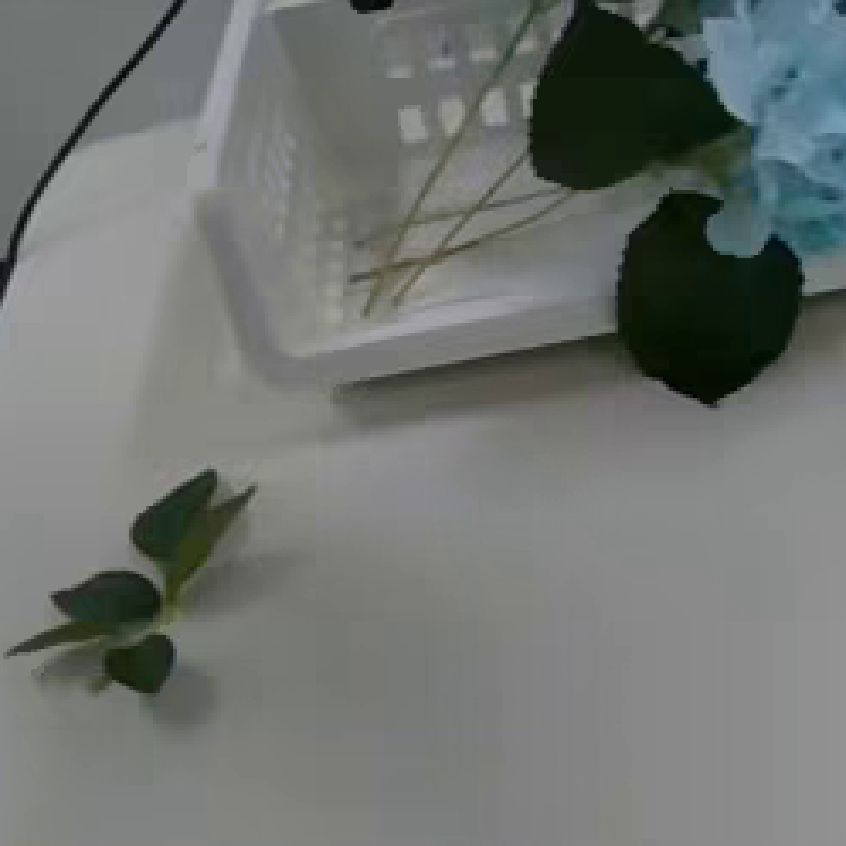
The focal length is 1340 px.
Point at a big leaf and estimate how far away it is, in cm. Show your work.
Position in the image: (674, 307)
Endpoints: (627, 253), (782, 351)
Span in pixels = √((782 - 627)² + (351 - 253)²) = 183 px
Real span ≈ 8.3 cm
Depth = focal length · real span / span in pixels = 1340 · 8.3 / 183 = 60.8 cm
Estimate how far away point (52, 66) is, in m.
2.113
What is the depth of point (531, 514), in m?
0.572
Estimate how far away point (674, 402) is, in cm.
61.1
